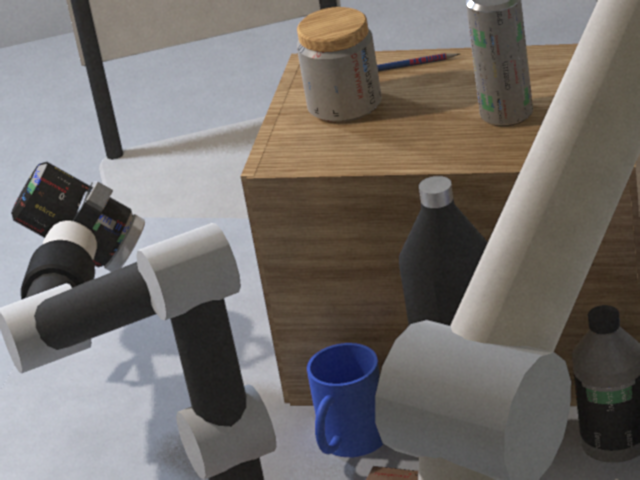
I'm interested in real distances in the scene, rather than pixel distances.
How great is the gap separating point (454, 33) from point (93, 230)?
2.477 meters

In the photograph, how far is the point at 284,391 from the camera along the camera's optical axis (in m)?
2.307

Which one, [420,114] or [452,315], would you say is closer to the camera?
[452,315]

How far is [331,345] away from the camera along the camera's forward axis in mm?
2256

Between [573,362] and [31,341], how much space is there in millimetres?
519

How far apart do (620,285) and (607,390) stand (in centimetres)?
10.8

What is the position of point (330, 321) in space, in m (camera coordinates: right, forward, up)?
(0.011, 2.239, -0.083)

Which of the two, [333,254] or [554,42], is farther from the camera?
[554,42]

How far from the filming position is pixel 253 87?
4.637 m

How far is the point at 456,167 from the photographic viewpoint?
2.120 m

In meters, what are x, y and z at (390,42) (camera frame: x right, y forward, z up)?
(0.151, 4.716, 0.423)

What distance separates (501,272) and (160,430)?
817mm

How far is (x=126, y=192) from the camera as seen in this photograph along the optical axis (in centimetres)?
343.8

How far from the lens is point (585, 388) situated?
2121 mm

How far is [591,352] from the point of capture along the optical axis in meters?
2.105

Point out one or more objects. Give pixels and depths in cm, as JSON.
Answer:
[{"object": "jar", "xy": [63, 203], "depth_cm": 231.8}]

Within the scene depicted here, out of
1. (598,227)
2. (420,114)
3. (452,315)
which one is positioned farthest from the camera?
(420,114)

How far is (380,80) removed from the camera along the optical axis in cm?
228.8
